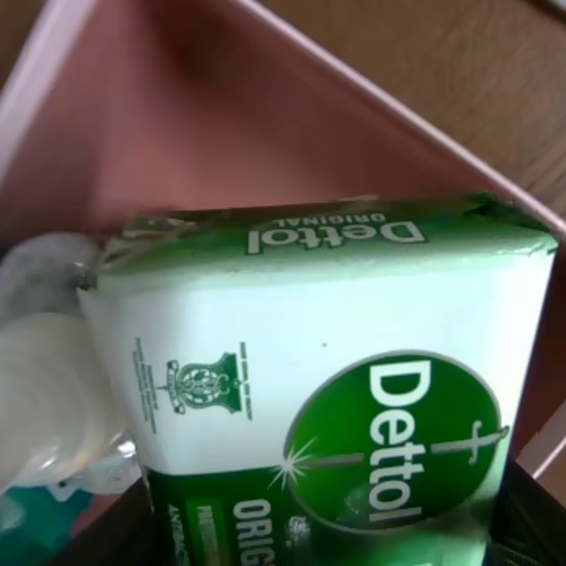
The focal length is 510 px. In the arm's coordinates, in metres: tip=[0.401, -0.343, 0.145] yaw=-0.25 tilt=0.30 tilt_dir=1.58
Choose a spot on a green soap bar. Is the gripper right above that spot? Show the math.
Green soap bar: at (338, 392)
Where the gripper would land: (333, 464)
Gap right in the image ≈ 0.003 m
Gap up in the image ≈ 0.026 m
Image right, in the arm's axes = (cos(yaw), sin(yaw)) = (cos(-0.25), sin(-0.25)) = (0.969, -0.247)
Image up, in the arm's axes = (-sin(yaw), cos(yaw)) = (0.247, 0.969)
Move = gap right × image right + gap up × image up = 0.003 × (0.969, -0.247) + 0.026 × (0.247, 0.969) = (0.009, 0.024) m
New position = tip + move = (0.401, -0.343) + (0.009, 0.024) = (0.410, -0.319) m
Distance to move = √(0.009² + 0.024²) = 0.026 m
Lined up (within 0.02 m)? 0.026 ≥ 0.02, so no
